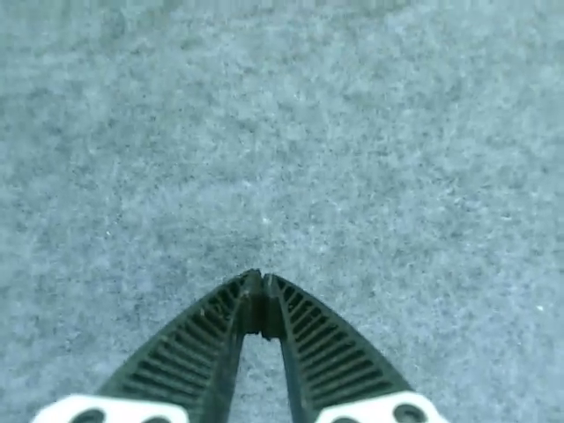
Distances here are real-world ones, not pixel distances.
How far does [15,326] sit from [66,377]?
27mm

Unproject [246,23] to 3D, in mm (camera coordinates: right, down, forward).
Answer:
(-18, -75, 157)

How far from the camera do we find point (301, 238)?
14.4cm

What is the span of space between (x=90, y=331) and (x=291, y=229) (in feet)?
0.260

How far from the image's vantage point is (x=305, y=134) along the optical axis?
15.0 centimetres

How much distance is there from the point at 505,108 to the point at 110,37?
0.155m

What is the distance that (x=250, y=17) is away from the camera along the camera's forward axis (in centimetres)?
15.8

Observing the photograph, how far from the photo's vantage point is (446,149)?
0.148 m

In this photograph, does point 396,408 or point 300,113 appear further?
point 300,113

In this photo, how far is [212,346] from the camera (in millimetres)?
93

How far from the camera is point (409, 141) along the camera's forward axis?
149 mm

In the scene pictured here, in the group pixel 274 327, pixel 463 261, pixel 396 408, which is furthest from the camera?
pixel 463 261

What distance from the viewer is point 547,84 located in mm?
151

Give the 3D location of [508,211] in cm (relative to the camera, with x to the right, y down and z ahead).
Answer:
(7.8, 0.0, 14.4)

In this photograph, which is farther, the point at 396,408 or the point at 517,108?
the point at 517,108

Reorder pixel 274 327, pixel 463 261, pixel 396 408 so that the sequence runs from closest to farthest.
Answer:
pixel 396 408
pixel 274 327
pixel 463 261

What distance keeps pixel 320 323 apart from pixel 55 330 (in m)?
0.100

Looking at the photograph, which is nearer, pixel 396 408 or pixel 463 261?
pixel 396 408

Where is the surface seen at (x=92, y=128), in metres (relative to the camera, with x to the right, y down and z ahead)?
(-0.077, -0.032, 0.152)

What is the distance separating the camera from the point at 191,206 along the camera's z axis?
0.146 metres

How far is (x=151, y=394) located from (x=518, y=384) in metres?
0.120

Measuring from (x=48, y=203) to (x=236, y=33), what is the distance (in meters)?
0.096

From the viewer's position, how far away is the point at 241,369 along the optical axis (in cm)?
13.7
